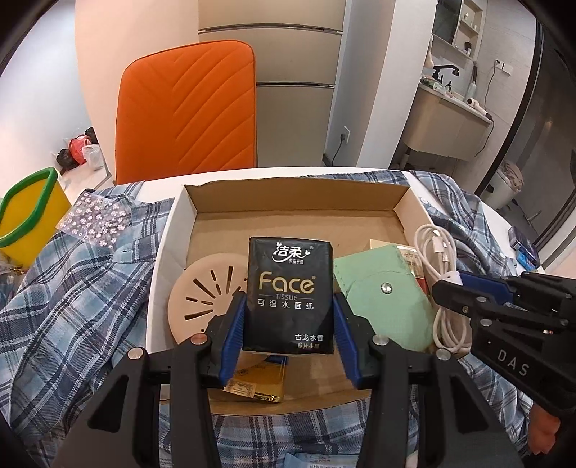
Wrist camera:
Query: Viewed from the camera, which direction does the green pouch move if it trades places with the beige round disc: left or right? Answer in JSON.
Result: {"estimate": "left"}
Query: In which direction, rightward or leftward from the camera, would a sideways sweep of the green pouch bring it into contact with the beige round disc? Answer in JSON.
Result: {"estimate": "leftward"}
